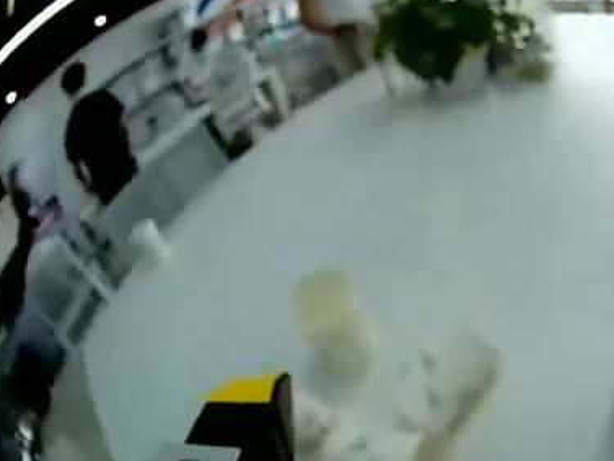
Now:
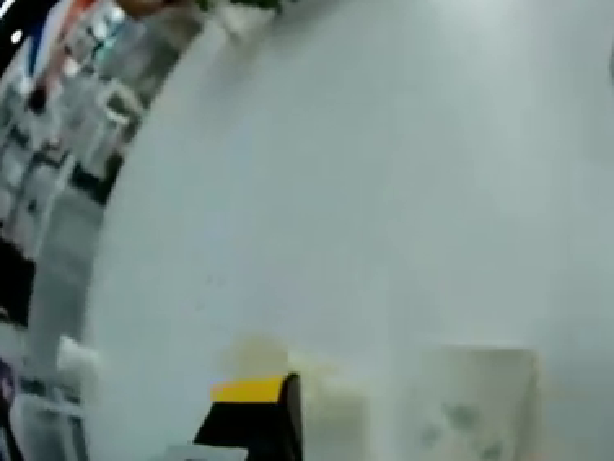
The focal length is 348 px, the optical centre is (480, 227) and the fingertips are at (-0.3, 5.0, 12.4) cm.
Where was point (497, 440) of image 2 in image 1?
[441, 393]
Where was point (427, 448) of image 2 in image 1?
[396, 381]
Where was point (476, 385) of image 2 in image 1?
[448, 348]
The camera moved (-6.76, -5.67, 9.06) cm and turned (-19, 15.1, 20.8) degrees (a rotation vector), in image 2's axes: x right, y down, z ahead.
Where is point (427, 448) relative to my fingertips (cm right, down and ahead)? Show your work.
Same point in image 1: (396, 381)
Lens distortion: too large to triangulate
Depth by eye ≈ 16.1 cm
Right of the camera ≈ -2.9 cm
Down from the camera ≈ 12.1 cm
Offset = (right, down, depth) − fingertips = (-2.9, 12.1, 16.1) − (-0.3, 5.0, 12.4) = (-2.6, 7.1, 3.7) cm
Would closing now pinch that exact spot? no
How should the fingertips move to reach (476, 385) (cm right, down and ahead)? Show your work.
Same point in image 1: (448, 348)
Lens distortion: small
Corrected for the turn = (448, 348) rotated by (19, -15.1, -20.8) degrees = (382, 252)
Parallax in y = 252 − 385 = -133 px
Pixels from centre = 252 − 227 = 25 px
Depth = (focal length × move down − pixels from centre × move ahead) / parallax = (348 × (-5.67) − 25 × 9.06) / (-133) = (-1973.16 − 226.5) / (-133) = -2199.66 / (-133) = 16.5 cm
Right of the camera ≈ -0.2 cm
Down from the camera ≈ 8.0 cm
Offset = (right, down, depth) − fingertips = (-0.2, 8.0, 16.5) − (-0.3, 5.0, 12.4) = (0.1, 3.0, 4.1) cm
Would closing now pinch that exact spot? no
